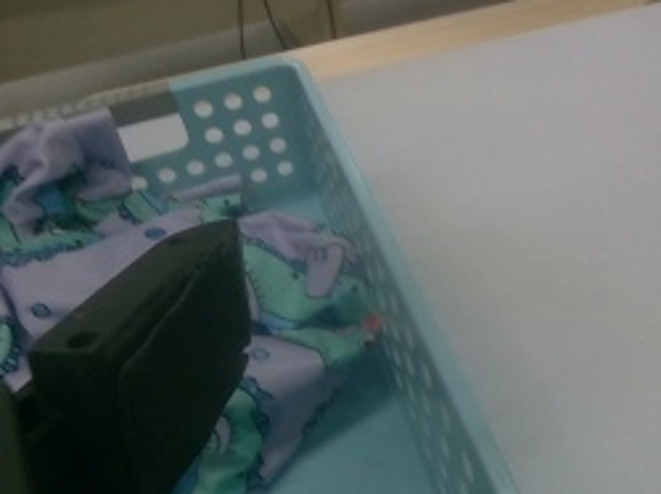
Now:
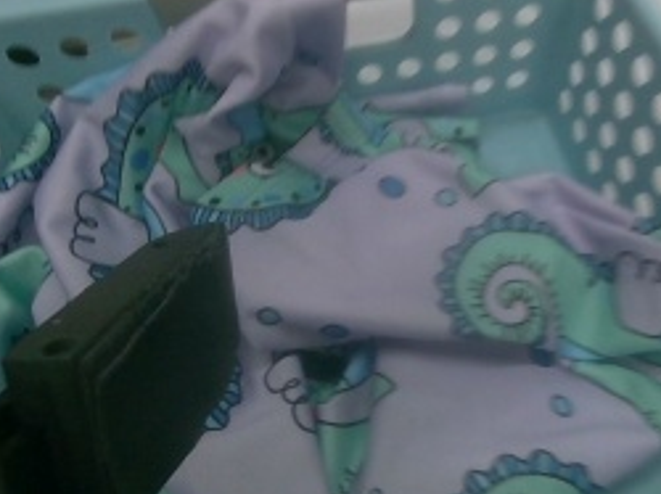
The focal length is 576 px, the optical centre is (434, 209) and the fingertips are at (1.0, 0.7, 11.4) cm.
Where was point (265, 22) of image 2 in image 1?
[53, 134]
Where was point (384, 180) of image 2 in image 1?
[151, 230]
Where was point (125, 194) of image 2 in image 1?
out of view
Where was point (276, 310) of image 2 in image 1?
[46, 306]
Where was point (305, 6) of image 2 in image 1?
[82, 123]
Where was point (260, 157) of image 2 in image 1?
[64, 226]
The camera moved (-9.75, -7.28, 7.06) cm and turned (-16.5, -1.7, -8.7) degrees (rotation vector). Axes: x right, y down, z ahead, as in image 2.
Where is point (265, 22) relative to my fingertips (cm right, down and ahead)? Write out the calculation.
Match in image 1: (53, 134)
Lens distortion: small
Without the rotation = (53, 134) rotated by (16.5, 1.7, 8.7) degrees = (71, -105)
Disparity in x = 71 - 265 = -194 px
Pixels from centre = 71 - 434 = -363 px
Depth = (focal length * move right - pixels from centre * move ahead) / disparity = (576 * (-9.75) - (-363) * 7.06) / (-194) = (-5616 - (-2562.78)) / (-194) = -3053.22 / (-194) = 15.7 cm
Right of the camera = (x - centre x) * depth / focal length = (265 - 434) * 15.7 / 576 = -4.6 cm
Down from the camera = (y - centre y) * depth / focal length = (22 - 209) * 15.7 / 576 = -5.1 cm
Offset = (right, down, depth) - fingertips = (-4.6, -5.1, 15.7) - (1.0, 0.7, 11.4) = (-5.6, -5.8, 4.3) cm
If I closed now, would that point be between the fingertips? no
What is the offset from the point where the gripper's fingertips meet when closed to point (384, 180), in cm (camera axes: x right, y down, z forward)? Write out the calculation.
Match in image 1: (151, 230)
Lens distortion: small
Without the rotation = (151, 230) rotated by (16.5, 1.7, 8.7) degrees = (173, 19)
Disparity in x = 173 - 384 = -211 px
Pixels from centre = 173 - 434 = -261 px
Depth = (focal length * move right - pixels from centre * move ahead) / disparity = (576 * (-9.75) - (-261) * 7.06) / (-211) = (-5616 - (-1842.66)) / (-211) = -3773.34 / (-211) = 17.9 cm
Right of the camera = (x - centre x) * depth / focal length = (384 - 434) * 17.9 / 576 = -1.6 cm
Down from the camera = (y - centre y) * depth / focal length = (180 - 209) * 17.9 / 576 = -0.9 cm
Offset = (right, down, depth) - fingertips = (-1.6, -0.9, 17.9) - (1.0, 0.7, 11.4) = (-2.6, -1.6, 6.5) cm
If I closed now, would that point be between the fingertips? no
